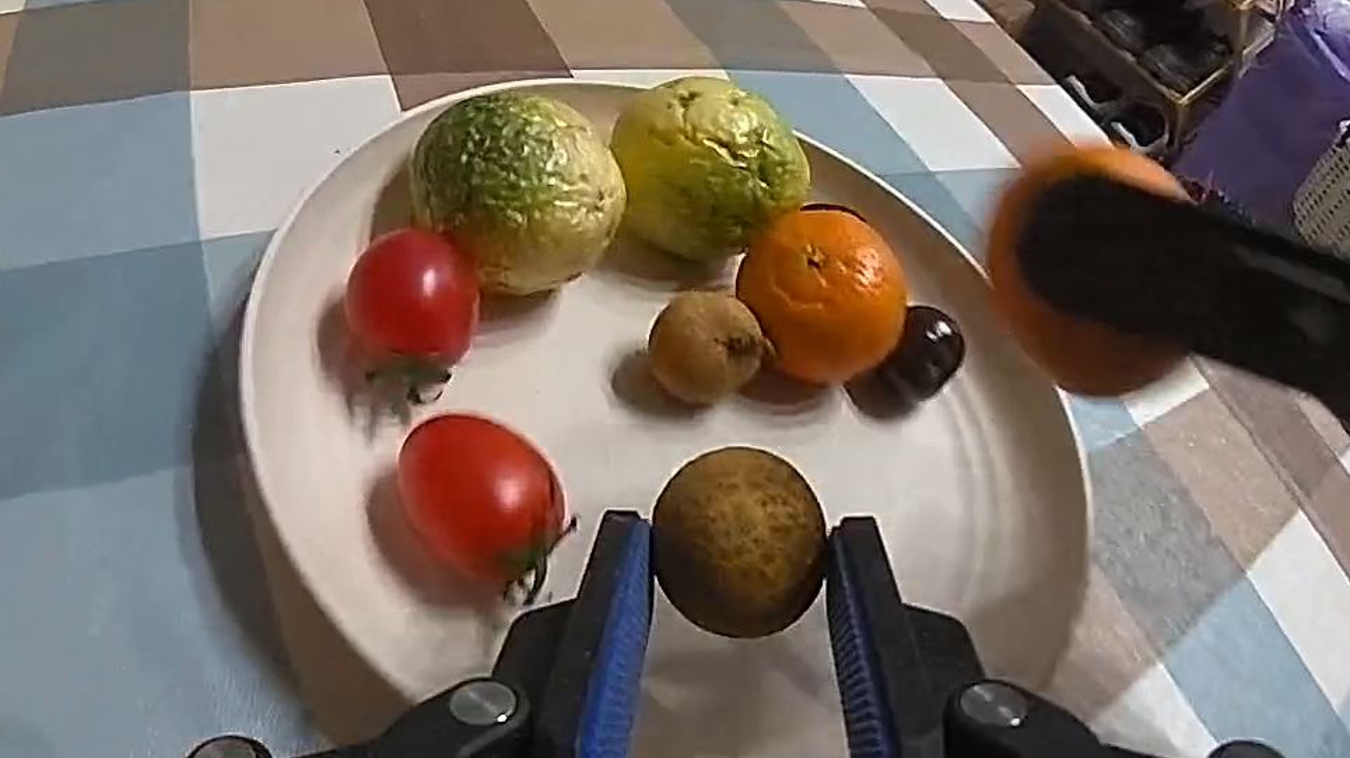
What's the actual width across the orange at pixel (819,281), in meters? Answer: ~0.04 m
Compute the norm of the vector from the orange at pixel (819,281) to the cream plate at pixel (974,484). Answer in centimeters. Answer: ~7 cm
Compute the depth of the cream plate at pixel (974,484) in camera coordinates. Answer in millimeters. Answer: ~219 mm
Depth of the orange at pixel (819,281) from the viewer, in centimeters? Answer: ~20 cm
